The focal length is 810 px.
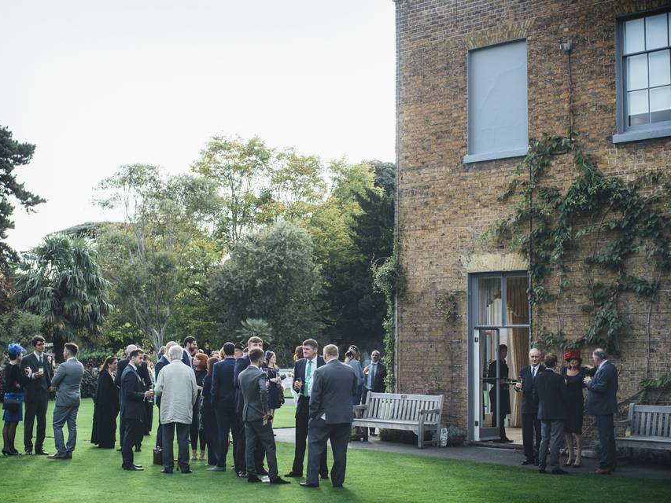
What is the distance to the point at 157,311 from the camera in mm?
49891

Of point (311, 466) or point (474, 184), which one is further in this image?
point (474, 184)

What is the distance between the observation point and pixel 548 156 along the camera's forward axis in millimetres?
15158

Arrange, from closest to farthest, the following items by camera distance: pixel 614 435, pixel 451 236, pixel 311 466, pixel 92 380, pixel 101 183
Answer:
1. pixel 311 466
2. pixel 614 435
3. pixel 451 236
4. pixel 92 380
5. pixel 101 183

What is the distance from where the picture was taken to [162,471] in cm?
1238

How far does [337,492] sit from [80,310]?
2688cm

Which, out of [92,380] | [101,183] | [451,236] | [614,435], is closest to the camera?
[614,435]

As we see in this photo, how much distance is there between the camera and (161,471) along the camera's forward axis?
12.4 metres

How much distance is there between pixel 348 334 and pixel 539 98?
33.0 meters

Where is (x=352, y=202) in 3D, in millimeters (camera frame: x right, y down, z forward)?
(1197, -3402, 56280)

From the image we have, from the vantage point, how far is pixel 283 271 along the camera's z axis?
47.2m

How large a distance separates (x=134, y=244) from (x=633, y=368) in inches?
1623

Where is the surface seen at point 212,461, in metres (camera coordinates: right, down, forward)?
(-2.01, 3.45, 13.32)

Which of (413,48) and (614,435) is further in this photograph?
(413,48)

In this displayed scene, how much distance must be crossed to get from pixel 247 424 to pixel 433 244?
6.63m

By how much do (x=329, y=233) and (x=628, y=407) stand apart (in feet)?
130

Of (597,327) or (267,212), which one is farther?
(267,212)

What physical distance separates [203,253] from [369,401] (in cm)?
3757

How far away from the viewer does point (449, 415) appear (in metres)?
16.2

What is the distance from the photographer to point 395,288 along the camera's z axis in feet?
55.7

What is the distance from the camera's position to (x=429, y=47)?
16950 millimetres

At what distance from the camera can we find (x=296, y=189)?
5647cm

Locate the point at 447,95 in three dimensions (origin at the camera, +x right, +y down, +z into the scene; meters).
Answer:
(2.28, -3.19, 16.61)
